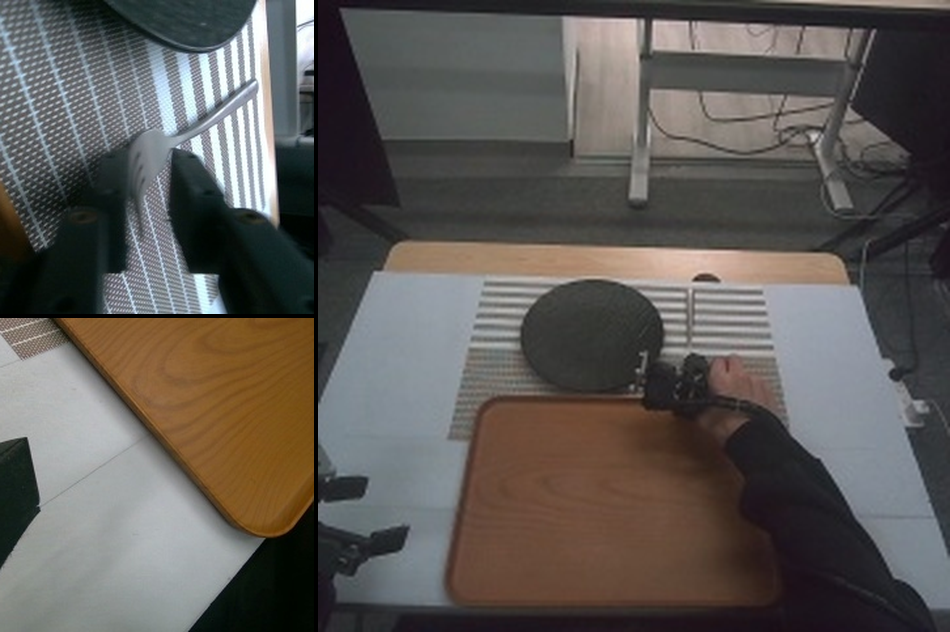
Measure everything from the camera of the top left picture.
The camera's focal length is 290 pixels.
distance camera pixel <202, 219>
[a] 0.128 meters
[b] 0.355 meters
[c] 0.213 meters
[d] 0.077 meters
[d]
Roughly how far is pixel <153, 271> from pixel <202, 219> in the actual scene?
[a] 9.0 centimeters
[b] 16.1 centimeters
[a]
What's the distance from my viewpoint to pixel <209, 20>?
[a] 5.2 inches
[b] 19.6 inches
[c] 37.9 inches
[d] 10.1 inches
[a]
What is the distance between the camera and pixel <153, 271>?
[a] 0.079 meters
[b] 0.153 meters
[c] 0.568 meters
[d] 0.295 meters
[b]
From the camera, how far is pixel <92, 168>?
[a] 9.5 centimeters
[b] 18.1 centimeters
[a]
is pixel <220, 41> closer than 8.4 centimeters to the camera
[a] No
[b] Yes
[a]
